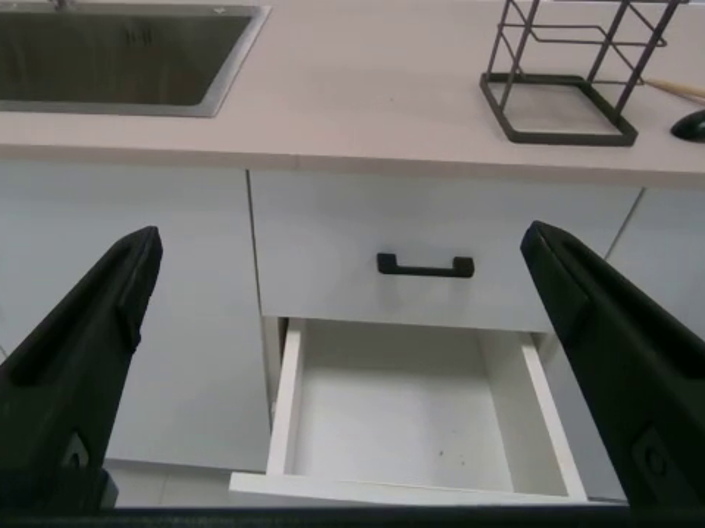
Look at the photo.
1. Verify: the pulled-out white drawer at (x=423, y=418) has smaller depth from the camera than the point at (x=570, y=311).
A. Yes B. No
B. No
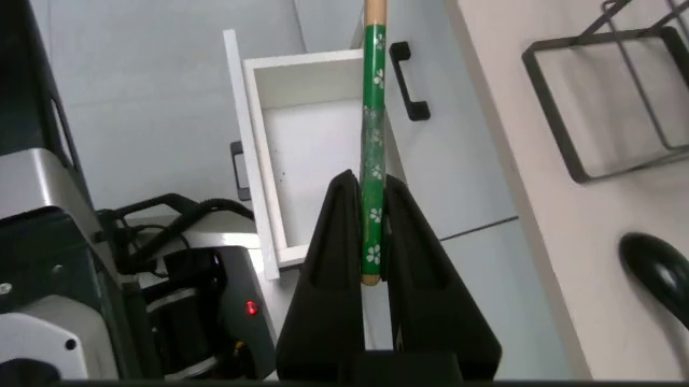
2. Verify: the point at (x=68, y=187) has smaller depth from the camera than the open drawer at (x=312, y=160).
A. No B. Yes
B. Yes
